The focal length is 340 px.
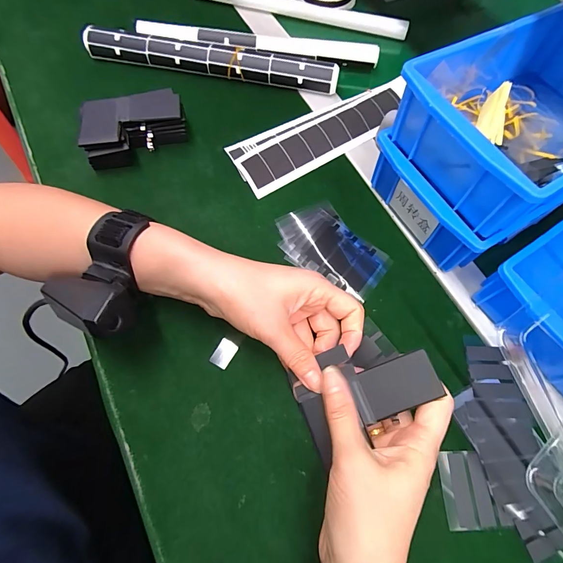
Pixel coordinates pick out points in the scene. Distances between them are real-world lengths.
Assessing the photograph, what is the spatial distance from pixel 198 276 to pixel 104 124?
8.68 inches

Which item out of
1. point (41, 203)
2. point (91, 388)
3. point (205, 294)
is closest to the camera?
point (205, 294)

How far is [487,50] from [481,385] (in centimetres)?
27.3

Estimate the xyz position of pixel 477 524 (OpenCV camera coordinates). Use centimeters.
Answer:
(14.0, 17.3, 23.9)

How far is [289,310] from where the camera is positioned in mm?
241

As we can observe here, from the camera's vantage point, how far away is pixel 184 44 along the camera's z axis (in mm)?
397

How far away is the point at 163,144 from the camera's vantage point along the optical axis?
1.223ft

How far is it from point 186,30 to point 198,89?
2.84 inches

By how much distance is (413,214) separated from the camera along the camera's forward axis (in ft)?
1.021

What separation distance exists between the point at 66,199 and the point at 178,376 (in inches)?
6.48

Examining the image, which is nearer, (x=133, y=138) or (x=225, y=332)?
(x=225, y=332)

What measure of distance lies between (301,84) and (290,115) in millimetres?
48

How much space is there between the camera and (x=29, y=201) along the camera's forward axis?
0.893 feet

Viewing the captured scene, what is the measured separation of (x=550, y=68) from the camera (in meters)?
0.319

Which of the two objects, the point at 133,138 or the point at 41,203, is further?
the point at 133,138

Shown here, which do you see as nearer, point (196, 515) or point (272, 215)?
point (196, 515)

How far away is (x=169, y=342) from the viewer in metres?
0.291

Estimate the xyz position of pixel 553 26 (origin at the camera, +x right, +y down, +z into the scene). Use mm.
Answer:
(236, -221, 285)

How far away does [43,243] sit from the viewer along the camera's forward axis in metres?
0.259

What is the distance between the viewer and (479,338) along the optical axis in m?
0.291

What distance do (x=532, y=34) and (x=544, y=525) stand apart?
1.277 ft

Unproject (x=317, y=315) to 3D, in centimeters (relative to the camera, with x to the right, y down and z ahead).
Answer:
(2.9, 2.7, 26.8)

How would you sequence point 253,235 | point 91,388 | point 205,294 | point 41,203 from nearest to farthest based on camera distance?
1. point 205,294
2. point 41,203
3. point 253,235
4. point 91,388
